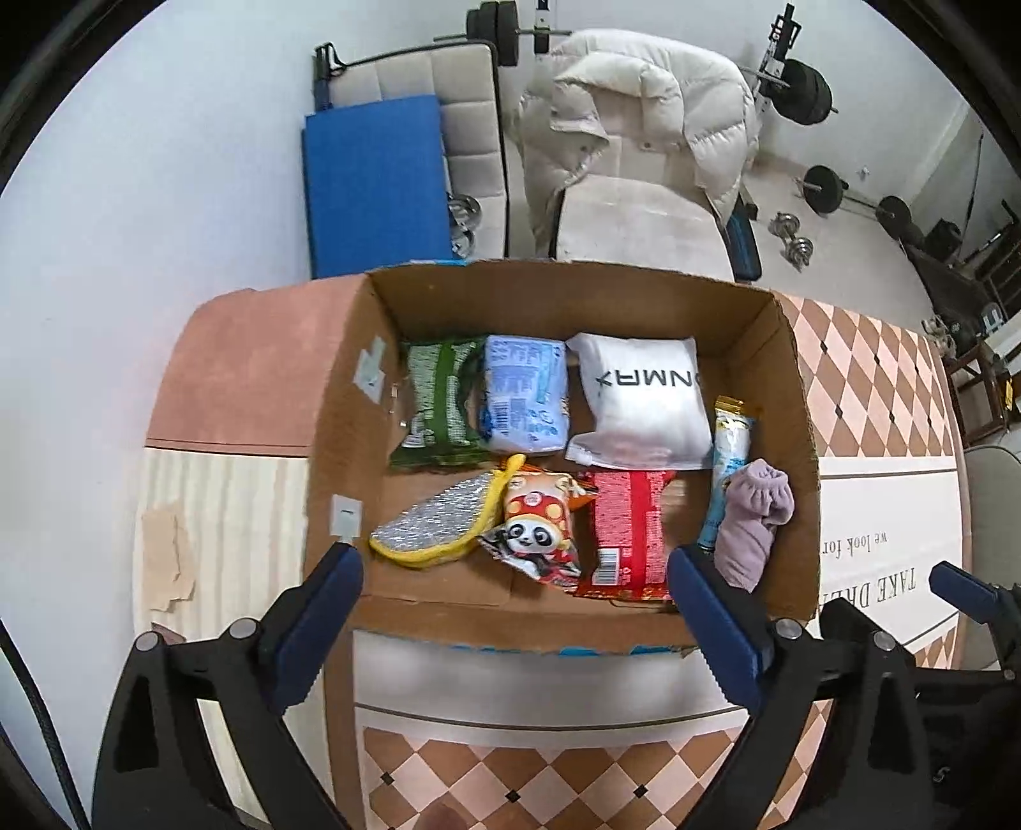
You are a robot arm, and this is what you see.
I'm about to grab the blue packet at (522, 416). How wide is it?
The real width of the blue packet at (522, 416) is roughly 0.069 metres.
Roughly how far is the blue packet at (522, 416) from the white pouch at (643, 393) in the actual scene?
The 3D distance between the blue packet at (522, 416) and the white pouch at (643, 393) comes to 0.094 metres.
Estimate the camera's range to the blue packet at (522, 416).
Relative to the camera, the blue packet at (522, 416) sits at a depth of 0.301 metres.
